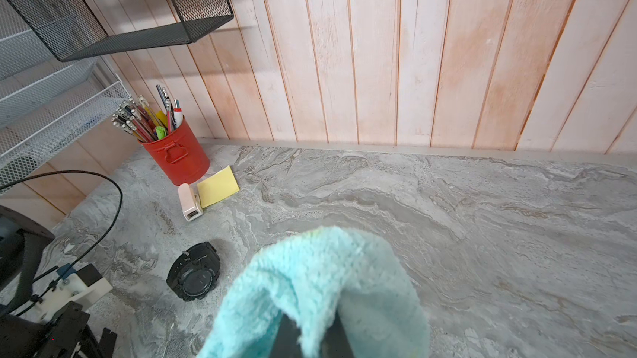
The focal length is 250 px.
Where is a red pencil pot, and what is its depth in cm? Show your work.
Position in the image: (178, 154)
Edges: (166, 136), (193, 182)
Apparent span = sqrt((193 - 166)^2 + (182 - 136)^2) = 53 px
Actual span: about 11.0 cm
Distance = focal length * actual span / apparent span = 250 * 11.0 / 53 = 51.9 cm
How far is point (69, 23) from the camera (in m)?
0.490
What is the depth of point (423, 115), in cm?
45.9
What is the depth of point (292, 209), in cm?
44.0
